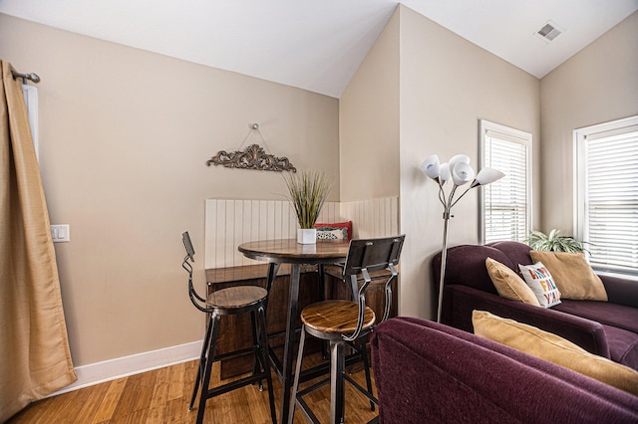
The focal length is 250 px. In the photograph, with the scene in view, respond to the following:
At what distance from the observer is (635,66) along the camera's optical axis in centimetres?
248

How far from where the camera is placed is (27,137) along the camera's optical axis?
161 centimetres

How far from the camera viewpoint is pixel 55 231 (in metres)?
1.75

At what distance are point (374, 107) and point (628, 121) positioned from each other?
8.56ft

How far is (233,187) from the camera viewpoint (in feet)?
7.76

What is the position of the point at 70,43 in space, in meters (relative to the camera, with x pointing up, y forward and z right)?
(1.22, 1.81, -1.80)

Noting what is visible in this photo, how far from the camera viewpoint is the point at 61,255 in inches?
69.7

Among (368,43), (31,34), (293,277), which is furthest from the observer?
(368,43)

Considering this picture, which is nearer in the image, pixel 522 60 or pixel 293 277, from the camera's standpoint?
pixel 293 277

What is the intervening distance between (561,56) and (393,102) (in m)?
2.42

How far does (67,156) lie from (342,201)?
7.80 ft

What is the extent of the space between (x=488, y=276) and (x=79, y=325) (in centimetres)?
316

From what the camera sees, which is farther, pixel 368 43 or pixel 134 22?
pixel 368 43

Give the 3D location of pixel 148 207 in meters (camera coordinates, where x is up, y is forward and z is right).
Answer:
(0.04, 2.03, -1.39)

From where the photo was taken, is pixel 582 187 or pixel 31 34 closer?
pixel 31 34

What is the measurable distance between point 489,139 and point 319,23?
2.11 m

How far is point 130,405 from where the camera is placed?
1.62 metres

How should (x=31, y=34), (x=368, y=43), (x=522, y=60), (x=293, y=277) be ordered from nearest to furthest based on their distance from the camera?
(x=293, y=277), (x=31, y=34), (x=368, y=43), (x=522, y=60)

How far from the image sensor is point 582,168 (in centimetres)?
287

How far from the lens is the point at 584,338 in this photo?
1.34 meters

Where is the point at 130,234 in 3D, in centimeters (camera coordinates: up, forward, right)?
(-18, 197, -149)

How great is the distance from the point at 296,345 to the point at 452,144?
2315 millimetres

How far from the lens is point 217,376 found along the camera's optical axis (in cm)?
192
